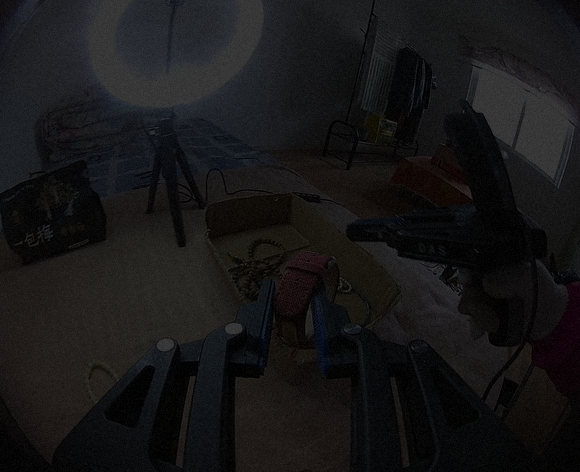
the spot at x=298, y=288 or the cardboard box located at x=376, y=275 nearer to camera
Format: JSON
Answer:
{"estimate": "spot at x=298, y=288"}
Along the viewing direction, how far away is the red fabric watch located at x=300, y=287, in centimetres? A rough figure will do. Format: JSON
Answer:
{"estimate_cm": 11}
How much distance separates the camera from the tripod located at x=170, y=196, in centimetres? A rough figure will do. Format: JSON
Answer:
{"estimate_cm": 31}
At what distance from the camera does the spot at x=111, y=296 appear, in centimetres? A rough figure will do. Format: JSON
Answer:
{"estimate_cm": 22}
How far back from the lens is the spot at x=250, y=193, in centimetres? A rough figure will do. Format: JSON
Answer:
{"estimate_cm": 50}
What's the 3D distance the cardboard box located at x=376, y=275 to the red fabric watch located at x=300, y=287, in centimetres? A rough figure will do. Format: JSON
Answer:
{"estimate_cm": 20}
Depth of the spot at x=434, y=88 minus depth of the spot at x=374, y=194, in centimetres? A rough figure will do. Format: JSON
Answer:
{"estimate_cm": 48}
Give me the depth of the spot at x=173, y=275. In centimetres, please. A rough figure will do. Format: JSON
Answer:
{"estimate_cm": 28}
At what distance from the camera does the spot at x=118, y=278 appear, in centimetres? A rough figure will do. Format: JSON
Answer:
{"estimate_cm": 24}
